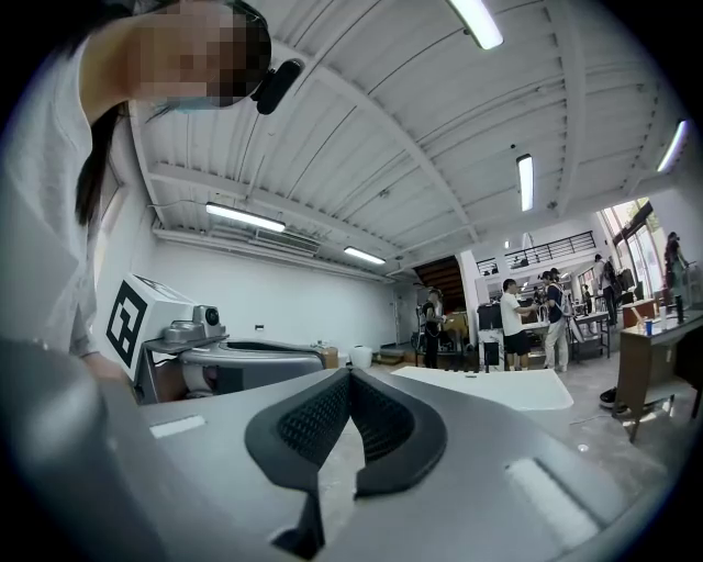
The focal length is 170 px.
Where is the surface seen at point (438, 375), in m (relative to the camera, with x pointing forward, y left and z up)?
(1.335, -0.809, -0.863)

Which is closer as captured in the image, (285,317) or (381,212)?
(381,212)

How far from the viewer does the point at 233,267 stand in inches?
113.13

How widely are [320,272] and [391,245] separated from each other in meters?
1.85

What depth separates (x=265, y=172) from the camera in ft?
5.43

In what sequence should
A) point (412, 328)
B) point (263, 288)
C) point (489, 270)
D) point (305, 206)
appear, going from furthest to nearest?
point (489, 270) → point (412, 328) → point (263, 288) → point (305, 206)

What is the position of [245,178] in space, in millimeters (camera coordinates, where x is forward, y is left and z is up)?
(1670, 1329, 1316)

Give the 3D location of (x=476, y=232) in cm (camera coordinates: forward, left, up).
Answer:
(297.6, -263.5, 109.1)

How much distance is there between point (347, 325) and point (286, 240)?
2600mm

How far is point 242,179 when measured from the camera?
1669 mm

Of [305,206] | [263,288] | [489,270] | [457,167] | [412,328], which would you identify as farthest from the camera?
[489,270]

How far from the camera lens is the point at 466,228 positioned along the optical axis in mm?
2944

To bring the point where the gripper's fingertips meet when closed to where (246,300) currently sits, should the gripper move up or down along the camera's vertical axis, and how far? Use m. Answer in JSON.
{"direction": "down", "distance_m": 0.272}

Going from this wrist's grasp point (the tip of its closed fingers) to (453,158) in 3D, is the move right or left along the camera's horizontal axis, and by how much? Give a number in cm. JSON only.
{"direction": "right", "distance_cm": 117.2}

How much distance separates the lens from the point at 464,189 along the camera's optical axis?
6.309 ft

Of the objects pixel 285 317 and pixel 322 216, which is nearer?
pixel 322 216

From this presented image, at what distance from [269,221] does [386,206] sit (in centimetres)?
174.5

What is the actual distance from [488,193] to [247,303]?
14.939 ft

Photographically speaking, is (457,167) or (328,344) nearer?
(457,167)

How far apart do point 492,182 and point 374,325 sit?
14.353 ft

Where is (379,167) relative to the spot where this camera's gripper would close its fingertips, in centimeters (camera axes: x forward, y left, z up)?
(160.2, -33.0, 141.6)

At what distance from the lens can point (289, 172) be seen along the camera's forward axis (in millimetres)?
1721

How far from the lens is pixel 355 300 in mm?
4653

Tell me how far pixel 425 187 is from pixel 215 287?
12.631 feet

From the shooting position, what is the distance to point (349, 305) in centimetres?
450.2

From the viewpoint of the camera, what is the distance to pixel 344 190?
2.07m

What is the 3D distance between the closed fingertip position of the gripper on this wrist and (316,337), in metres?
3.85
